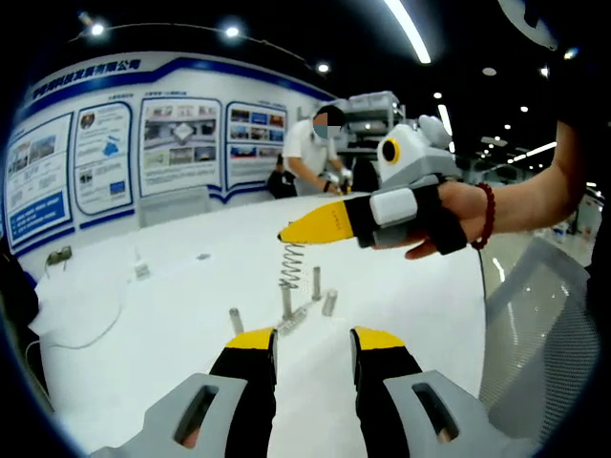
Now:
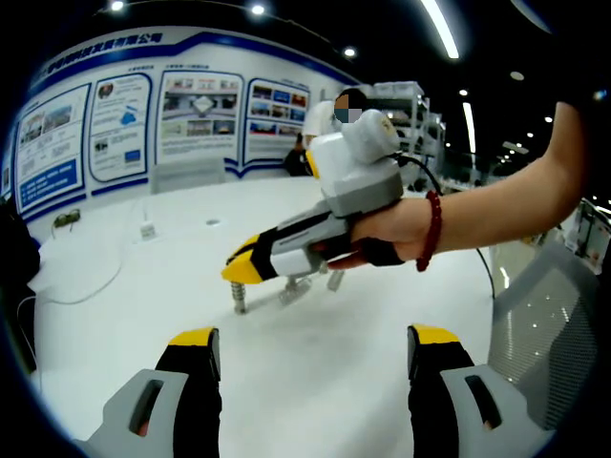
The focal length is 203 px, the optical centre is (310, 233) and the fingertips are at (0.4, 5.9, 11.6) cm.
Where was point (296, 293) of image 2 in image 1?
[293, 323]
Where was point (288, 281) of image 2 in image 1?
[285, 312]
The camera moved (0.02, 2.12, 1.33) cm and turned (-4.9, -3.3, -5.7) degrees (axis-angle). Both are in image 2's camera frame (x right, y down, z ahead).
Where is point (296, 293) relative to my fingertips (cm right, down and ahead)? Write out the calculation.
Match in image 1: (293, 323)
Lens distortion: small
Without the rotation = (293, 323) rotated by (4.9, 3.3, 5.7) degrees = (297, 301)
Shift in y = 301 - 293 = 8 px, too small to triangulate
Estimated depth ≈ 26.0 cm
Right of the camera ≈ -1.8 cm
Down from the camera ≈ 8.0 cm
From the fingertips = (right, down, depth) - fingertips = (-1.8, 8.0, 26.0) - (0.4, 5.9, 11.6) = (-2.2, 2.1, 14.4) cm
Between the fingers? no
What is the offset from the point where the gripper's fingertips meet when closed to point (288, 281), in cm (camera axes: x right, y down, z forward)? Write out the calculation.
Match in image 1: (285, 312)
Lens distortion: too large to triangulate
Estimated depth ≈ 26.7 cm
Right of the camera ≈ -2.9 cm
Down from the camera ≈ 6.5 cm
From the fingertips = (right, down, depth) - fingertips = (-2.9, 6.5, 26.7) - (0.4, 5.9, 11.6) = (-3.3, 0.6, 15.1) cm
Between the fingers? no
